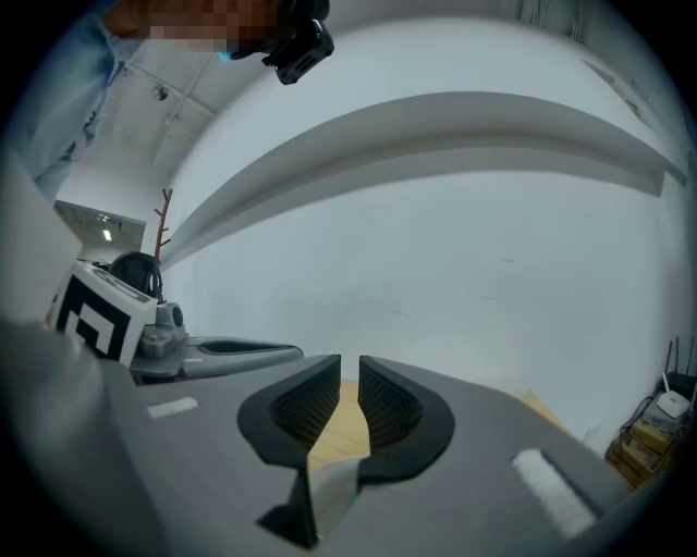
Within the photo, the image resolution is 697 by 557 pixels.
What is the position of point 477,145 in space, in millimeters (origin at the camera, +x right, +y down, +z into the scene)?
(396, -405, 348)

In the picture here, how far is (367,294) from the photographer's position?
0.445 metres

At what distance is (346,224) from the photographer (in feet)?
1.604

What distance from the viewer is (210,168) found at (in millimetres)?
679

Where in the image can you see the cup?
(330,492)

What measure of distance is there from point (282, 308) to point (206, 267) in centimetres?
73.7

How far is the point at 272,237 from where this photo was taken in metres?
0.607

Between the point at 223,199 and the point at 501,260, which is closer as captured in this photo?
the point at 501,260

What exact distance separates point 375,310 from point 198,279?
3.857 ft

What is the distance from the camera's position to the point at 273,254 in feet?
1.953

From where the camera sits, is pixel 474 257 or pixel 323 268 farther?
pixel 323 268

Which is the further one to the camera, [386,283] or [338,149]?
[338,149]

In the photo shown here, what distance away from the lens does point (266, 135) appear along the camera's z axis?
47.5 centimetres

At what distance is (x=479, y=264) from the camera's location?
1.128 feet

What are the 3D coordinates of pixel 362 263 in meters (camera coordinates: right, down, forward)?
(0.035, -0.033, 0.459)

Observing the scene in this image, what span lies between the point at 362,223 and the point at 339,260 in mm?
129

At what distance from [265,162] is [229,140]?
0.511m

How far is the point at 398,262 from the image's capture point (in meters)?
0.423
